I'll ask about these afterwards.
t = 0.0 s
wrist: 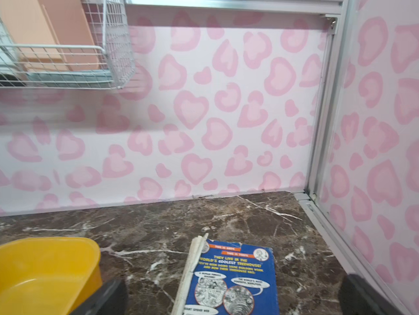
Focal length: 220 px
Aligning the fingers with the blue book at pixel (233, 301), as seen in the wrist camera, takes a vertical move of 0.17 m down.
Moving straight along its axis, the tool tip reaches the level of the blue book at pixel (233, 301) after 0.11 m.
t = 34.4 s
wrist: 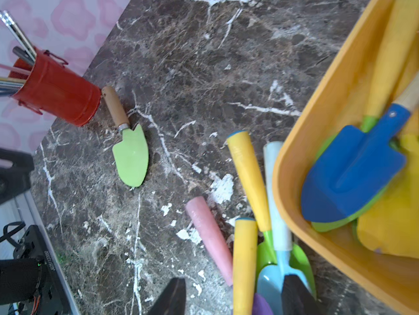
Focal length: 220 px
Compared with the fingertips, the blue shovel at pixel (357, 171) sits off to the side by 0.12 m right.
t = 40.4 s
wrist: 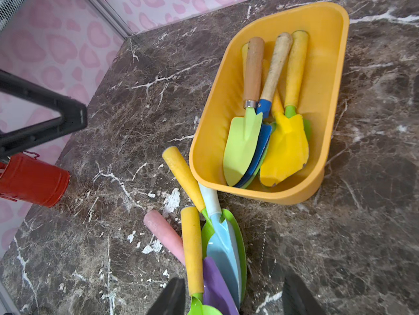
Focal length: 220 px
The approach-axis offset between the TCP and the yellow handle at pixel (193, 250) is 0.13 m.
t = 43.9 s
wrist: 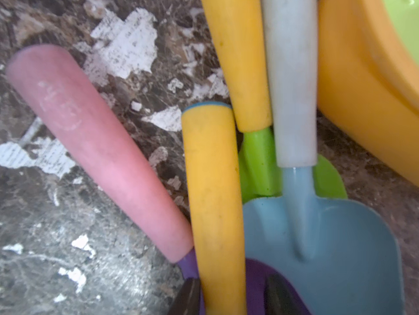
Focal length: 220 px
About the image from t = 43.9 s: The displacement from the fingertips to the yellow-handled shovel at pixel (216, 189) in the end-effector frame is 0.01 m left, 0.04 m up and 0.01 m forward.
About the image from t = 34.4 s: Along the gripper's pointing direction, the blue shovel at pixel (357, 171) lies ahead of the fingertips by 0.12 m.
